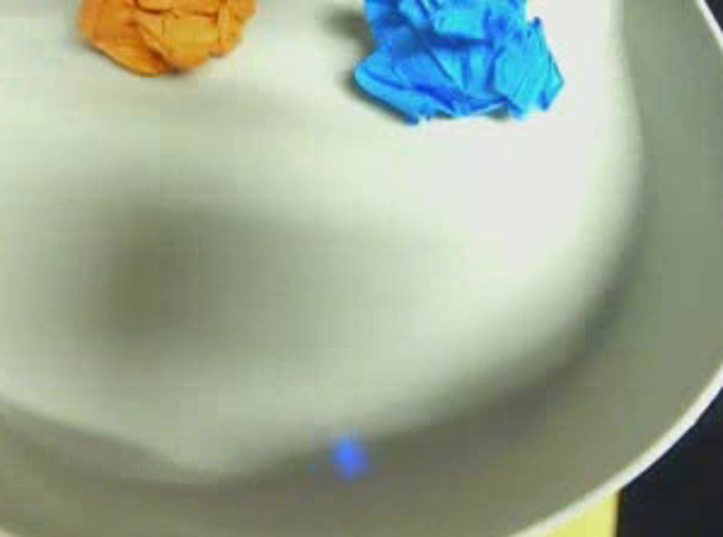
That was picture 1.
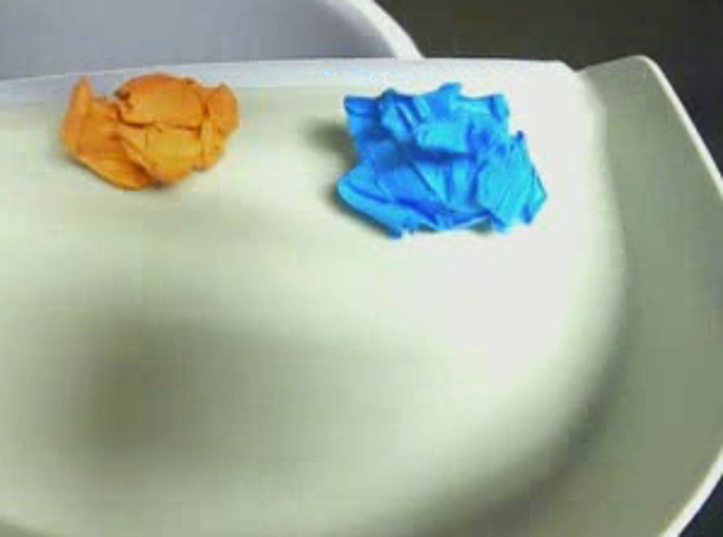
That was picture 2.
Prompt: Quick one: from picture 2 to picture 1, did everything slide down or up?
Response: Up.

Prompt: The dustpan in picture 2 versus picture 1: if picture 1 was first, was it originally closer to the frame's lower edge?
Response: No.

